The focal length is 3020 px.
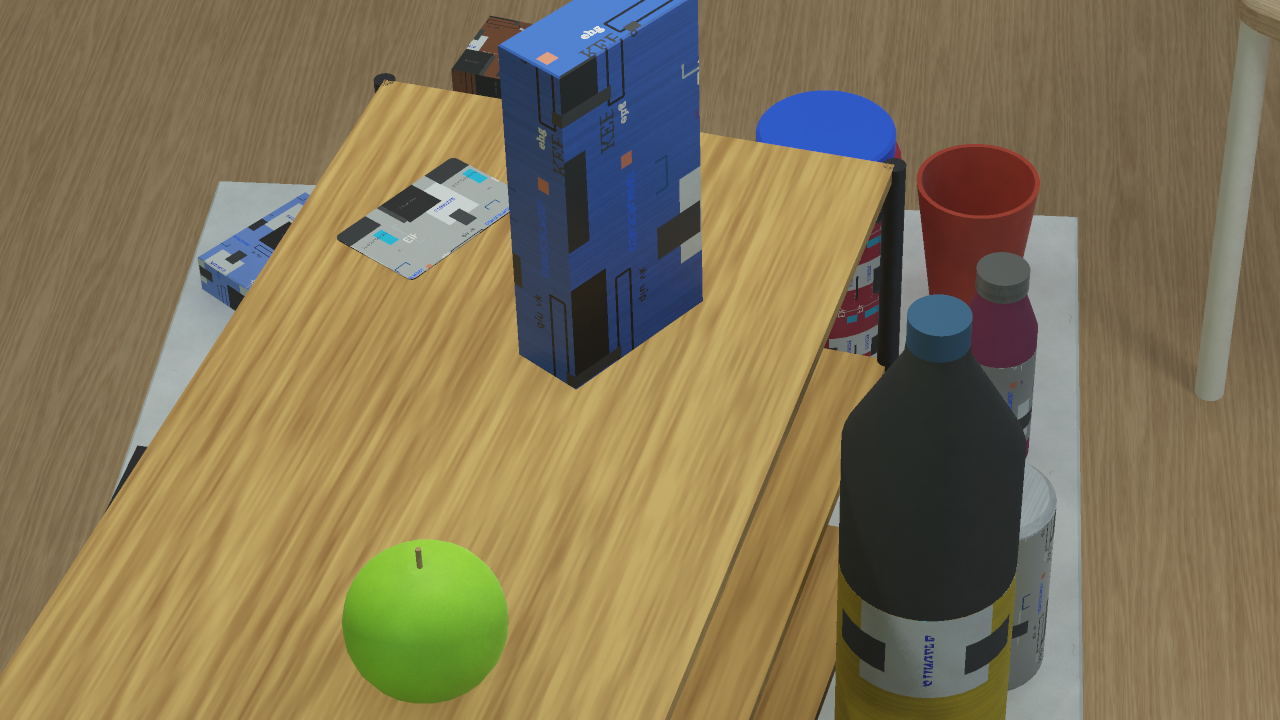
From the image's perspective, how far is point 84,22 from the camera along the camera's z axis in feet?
11.270

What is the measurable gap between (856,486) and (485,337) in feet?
0.626

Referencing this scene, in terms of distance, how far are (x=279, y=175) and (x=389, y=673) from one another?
2.021m

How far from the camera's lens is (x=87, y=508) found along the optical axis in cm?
282.5

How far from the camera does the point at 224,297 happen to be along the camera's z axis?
1890mm

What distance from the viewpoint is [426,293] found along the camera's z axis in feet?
4.827

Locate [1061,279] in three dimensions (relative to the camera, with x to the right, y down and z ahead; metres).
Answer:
(0.264, -0.050, 1.892)

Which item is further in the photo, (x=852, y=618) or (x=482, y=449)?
(x=852, y=618)

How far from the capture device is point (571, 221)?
135.0 centimetres

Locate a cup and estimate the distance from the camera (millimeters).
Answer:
[973,212], 1873 millimeters

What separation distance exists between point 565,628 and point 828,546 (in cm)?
43.2

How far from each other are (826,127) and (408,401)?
1.454 feet

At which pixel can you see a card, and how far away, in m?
(429,219), 1.514 m

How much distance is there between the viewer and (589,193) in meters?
1.351

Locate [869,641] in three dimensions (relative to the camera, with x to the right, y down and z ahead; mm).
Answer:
(113, 138, 1481)

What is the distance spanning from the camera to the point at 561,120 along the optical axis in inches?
51.63

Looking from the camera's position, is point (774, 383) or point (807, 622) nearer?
point (774, 383)

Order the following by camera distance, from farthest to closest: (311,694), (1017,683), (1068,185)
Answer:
(1068,185)
(1017,683)
(311,694)

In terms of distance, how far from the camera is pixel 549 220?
1357 mm
